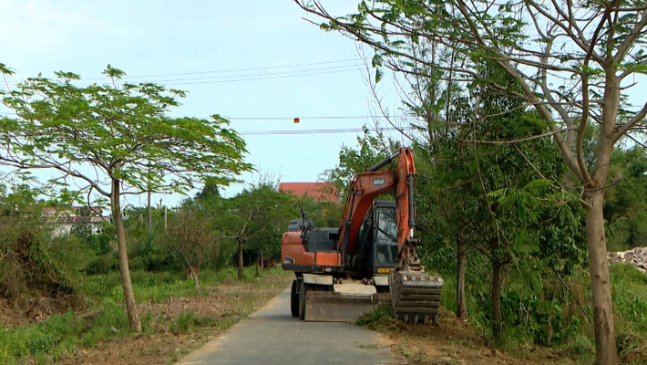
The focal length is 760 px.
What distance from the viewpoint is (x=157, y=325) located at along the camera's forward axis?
16.6 metres

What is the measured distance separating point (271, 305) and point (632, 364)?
16.0 m

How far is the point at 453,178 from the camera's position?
11763mm

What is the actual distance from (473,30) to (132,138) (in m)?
7.45

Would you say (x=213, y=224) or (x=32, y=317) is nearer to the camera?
(x=32, y=317)

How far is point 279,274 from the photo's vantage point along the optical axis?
48.3m

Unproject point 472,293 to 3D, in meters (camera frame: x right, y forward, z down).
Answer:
(3.61, 18.53, 2.68)

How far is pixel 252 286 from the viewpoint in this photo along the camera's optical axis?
115 feet

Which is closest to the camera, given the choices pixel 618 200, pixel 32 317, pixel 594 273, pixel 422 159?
pixel 594 273

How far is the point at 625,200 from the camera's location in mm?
44612

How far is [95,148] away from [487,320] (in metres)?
8.65

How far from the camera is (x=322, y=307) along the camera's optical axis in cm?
1874

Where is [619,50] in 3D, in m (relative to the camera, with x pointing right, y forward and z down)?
(3.62, 9.30, -1.62)

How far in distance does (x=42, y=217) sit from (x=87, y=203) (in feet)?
27.4

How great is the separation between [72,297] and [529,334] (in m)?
14.1

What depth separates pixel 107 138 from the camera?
14.1 m

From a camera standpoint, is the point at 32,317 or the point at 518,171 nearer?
the point at 518,171

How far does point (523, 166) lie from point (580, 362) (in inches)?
135

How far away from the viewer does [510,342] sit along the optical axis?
14.8 metres

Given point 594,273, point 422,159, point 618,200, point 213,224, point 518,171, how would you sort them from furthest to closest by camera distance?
point 618,200
point 213,224
point 422,159
point 518,171
point 594,273

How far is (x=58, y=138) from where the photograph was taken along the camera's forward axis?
14.1m

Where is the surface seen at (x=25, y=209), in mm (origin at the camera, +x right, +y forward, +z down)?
(-8439, 21402, 758)

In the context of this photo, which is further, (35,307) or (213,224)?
(213,224)
